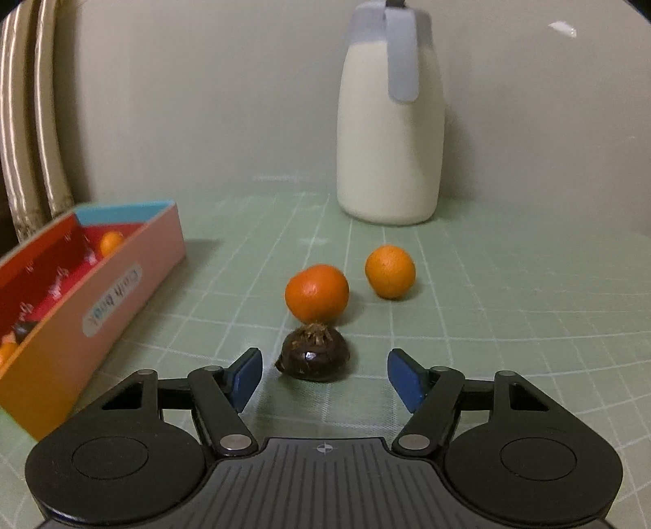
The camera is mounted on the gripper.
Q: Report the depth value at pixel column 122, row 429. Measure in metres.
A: about 0.052 m
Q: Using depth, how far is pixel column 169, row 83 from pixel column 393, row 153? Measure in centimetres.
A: about 42.2 cm
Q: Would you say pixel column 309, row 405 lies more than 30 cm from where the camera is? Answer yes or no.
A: no
